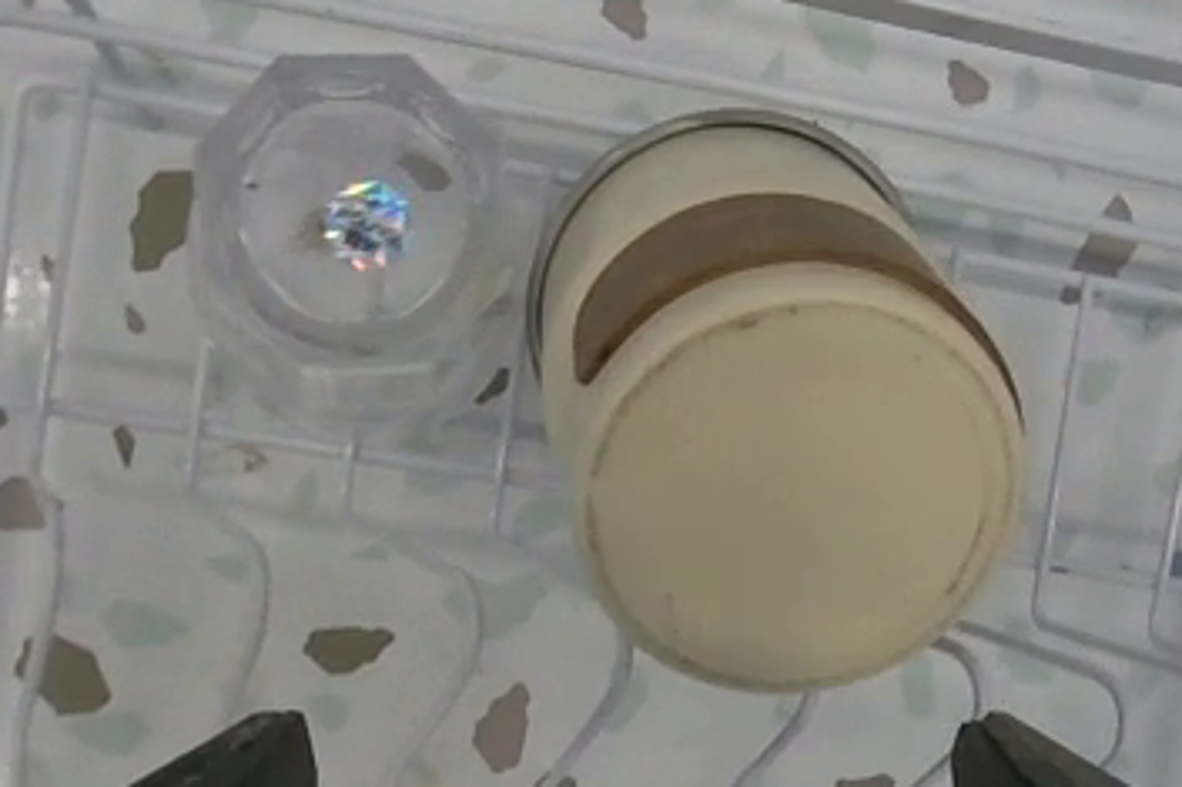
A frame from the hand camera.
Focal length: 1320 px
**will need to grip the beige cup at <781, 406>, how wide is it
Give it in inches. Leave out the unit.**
2.4

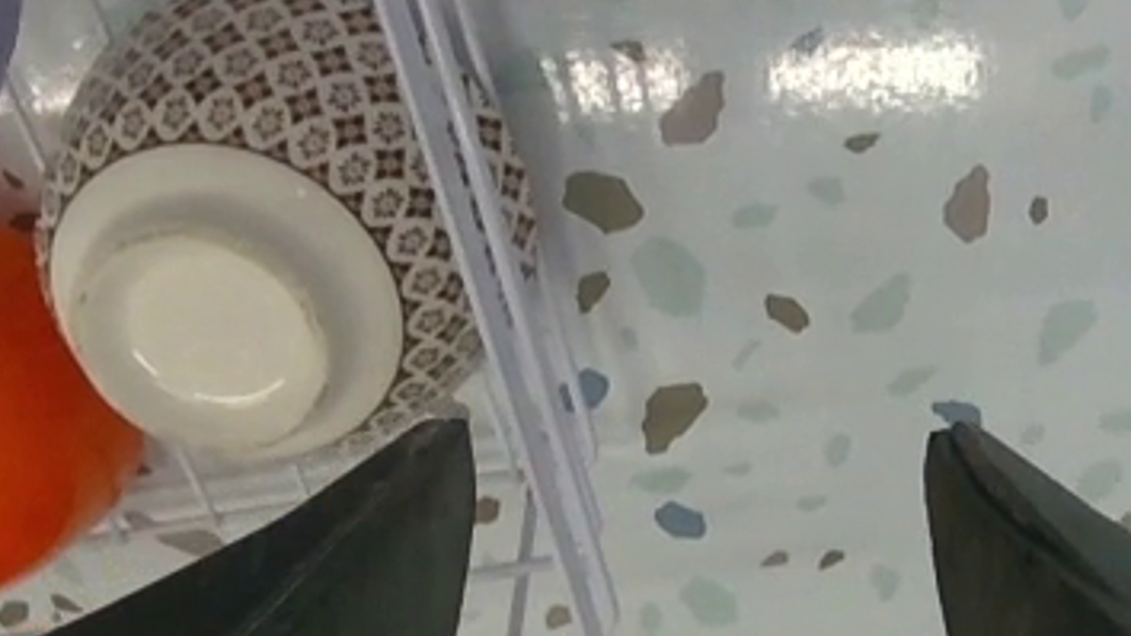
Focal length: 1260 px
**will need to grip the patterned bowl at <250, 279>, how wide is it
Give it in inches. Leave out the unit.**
3.2

